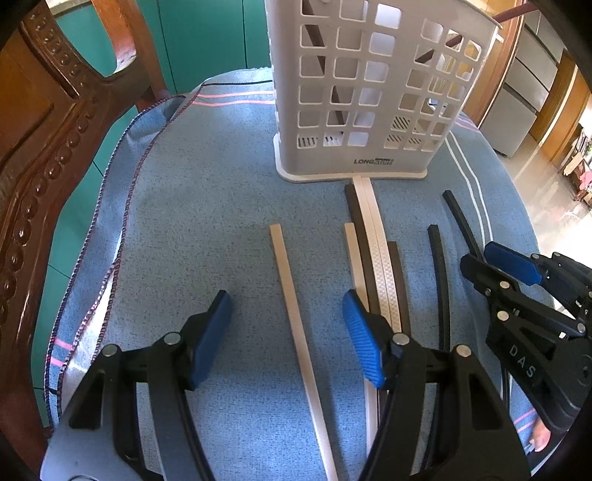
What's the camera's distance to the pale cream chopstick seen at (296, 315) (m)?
0.119 m.

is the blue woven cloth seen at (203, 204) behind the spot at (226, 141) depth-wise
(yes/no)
No.

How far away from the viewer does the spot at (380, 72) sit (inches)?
3.6 in.

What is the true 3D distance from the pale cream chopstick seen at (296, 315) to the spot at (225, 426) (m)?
0.076 m.

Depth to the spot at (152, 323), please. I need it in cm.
10.8 cm.

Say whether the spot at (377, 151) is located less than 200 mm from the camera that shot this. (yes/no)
Yes.

